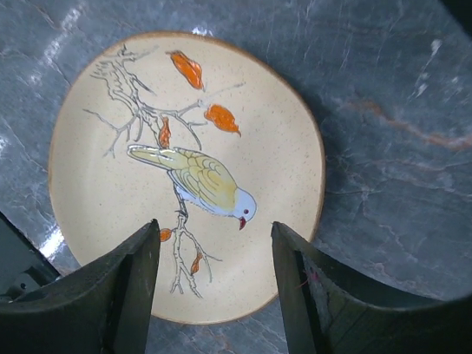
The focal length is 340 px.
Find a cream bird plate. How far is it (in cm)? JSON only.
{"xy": [180, 132], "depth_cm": 24.0}
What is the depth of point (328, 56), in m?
0.21
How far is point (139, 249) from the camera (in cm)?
11.5
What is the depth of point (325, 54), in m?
0.21
